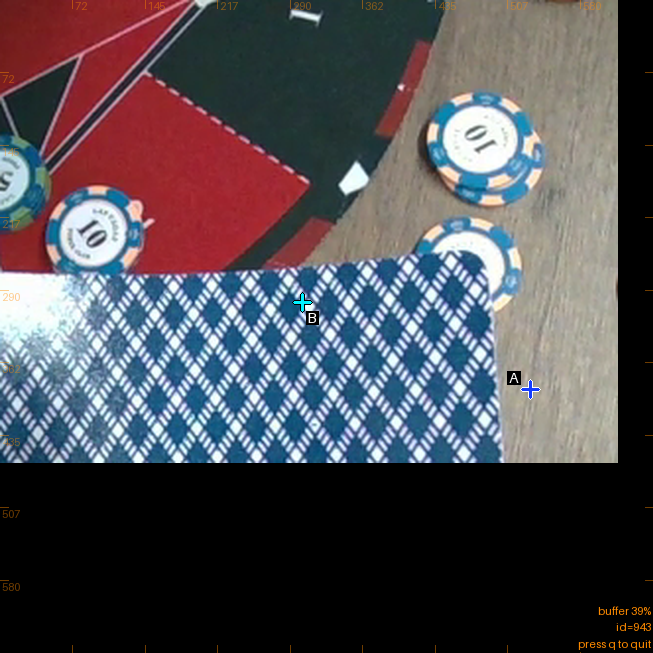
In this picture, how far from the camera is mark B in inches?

~3.1 inches

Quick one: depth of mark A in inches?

~11.6 inches

